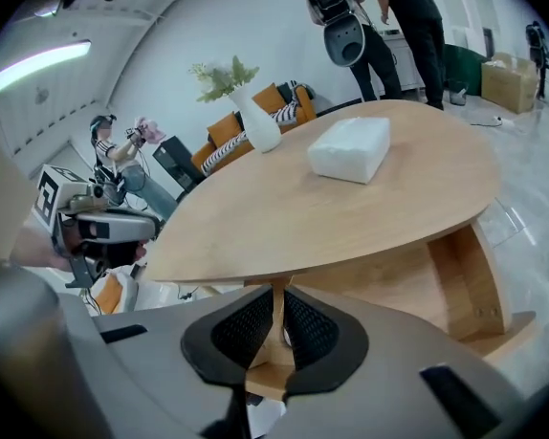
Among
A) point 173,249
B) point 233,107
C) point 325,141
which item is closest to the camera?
point 325,141

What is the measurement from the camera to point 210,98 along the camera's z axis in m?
0.309

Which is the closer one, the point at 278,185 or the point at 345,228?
the point at 345,228

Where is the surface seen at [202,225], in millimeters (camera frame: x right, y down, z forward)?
(-182, 15, 344)

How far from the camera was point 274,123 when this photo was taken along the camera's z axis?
385mm

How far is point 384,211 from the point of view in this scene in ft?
0.432

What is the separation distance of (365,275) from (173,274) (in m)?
0.377

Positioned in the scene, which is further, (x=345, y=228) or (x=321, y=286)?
(x=321, y=286)

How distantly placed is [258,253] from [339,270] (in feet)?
0.450

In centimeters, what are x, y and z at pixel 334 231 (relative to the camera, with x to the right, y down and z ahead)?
(6.6, 1.4, 15.1)

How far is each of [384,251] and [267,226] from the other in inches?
5.99

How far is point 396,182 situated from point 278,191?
0.182 meters

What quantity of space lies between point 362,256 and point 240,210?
0.229 metres

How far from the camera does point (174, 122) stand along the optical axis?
185.4cm

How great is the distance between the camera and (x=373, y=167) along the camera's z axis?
0.154 m

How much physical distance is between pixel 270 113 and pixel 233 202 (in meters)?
1.777

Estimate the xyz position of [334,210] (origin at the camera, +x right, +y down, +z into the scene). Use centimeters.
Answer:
(7.3, -1.0, 16.8)

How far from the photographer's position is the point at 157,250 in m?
0.442

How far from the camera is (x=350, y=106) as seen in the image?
0.366 m

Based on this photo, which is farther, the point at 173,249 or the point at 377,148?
the point at 173,249

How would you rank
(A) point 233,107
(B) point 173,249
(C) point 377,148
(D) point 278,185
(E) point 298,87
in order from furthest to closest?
(A) point 233,107 → (E) point 298,87 → (B) point 173,249 → (D) point 278,185 → (C) point 377,148

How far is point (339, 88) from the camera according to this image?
1393mm

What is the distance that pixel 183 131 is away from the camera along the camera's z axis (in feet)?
6.472
